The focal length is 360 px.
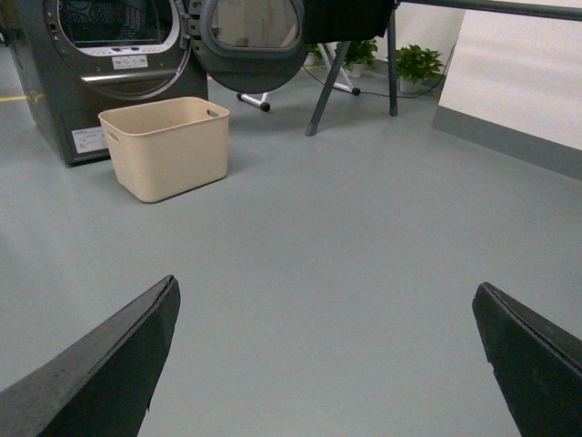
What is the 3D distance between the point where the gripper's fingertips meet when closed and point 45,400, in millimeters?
67

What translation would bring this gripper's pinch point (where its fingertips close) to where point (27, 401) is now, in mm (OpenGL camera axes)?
(-53, -10, 44)

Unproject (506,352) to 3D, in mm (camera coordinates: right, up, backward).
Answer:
(52, -31, -86)

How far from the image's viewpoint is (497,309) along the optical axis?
89mm

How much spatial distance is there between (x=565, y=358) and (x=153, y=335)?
0.088m

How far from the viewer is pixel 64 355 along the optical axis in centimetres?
7.0

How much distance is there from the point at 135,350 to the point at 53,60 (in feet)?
4.385

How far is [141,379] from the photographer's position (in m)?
0.081

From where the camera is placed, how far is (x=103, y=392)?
6.7cm

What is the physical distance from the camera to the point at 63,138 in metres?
1.203

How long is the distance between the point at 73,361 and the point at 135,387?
0.018 m

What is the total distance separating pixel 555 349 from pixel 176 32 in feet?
4.868

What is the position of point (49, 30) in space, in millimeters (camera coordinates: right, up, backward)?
(-714, 572, -1065)

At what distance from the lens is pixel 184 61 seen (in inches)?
52.51

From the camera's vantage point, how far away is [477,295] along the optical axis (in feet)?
0.328

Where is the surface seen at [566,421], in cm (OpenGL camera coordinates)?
(5.3, -3.8, -7.0)

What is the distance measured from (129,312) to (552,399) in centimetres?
9.2

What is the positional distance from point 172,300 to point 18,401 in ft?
0.133

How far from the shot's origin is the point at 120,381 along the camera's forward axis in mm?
73

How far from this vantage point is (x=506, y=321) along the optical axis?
3.39 inches
